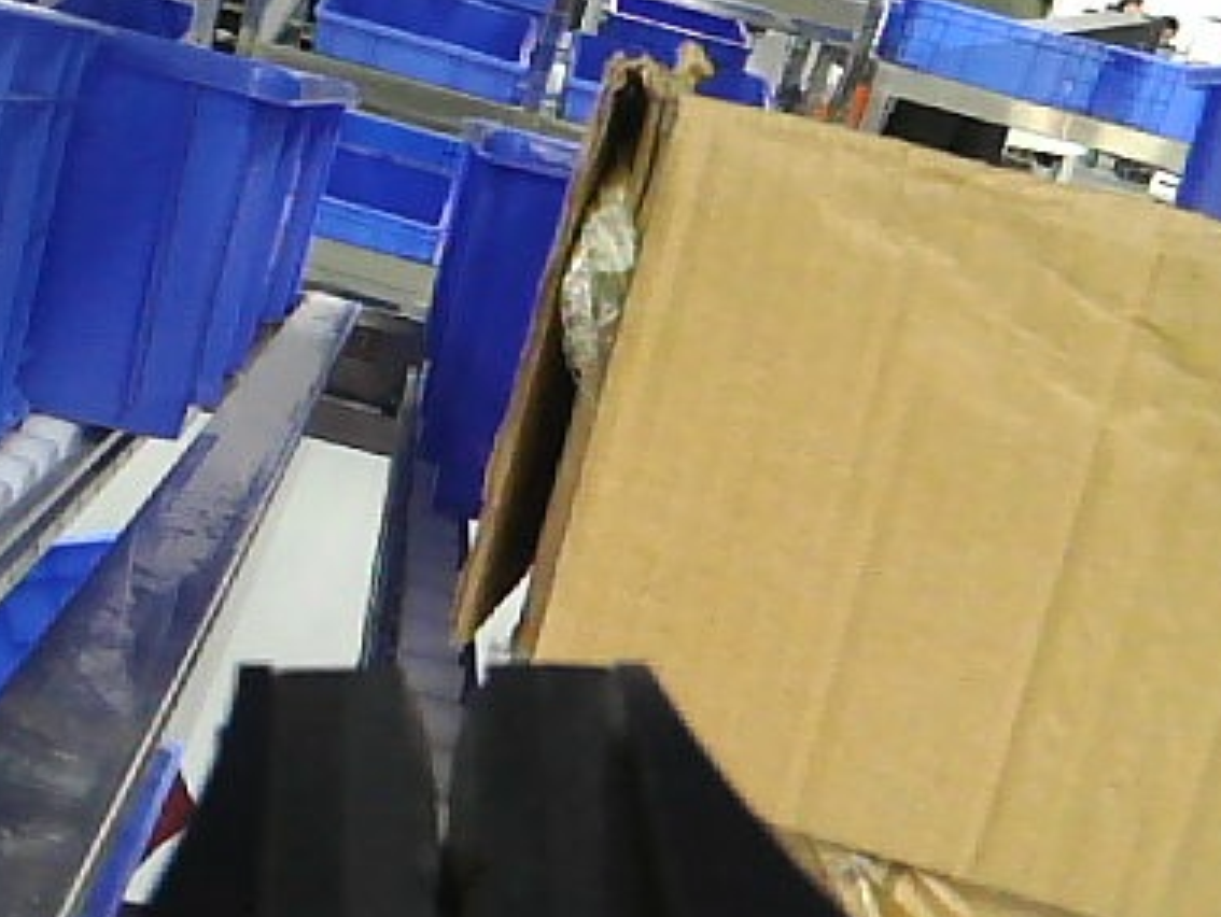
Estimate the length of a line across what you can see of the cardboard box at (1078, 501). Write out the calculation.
Actual size: about 15.3 cm
Endpoints: (983, 889), (1152, 205)
Apparent size = sqrt((1152 - 983)^2 + (889 - 205)^2) = 705 px
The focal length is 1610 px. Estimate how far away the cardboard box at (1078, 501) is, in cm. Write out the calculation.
Depth = focal length * actual size / apparent size = 1610 * 15.3 / 705 = 34.9 cm
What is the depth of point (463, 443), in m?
0.678
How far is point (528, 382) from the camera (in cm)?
37.4
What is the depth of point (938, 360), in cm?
34.8
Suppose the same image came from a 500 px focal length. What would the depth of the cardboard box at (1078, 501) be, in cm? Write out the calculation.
Depth = focal length * actual size / apparent size = 500 * 15.3 / 705 = 10.9 cm
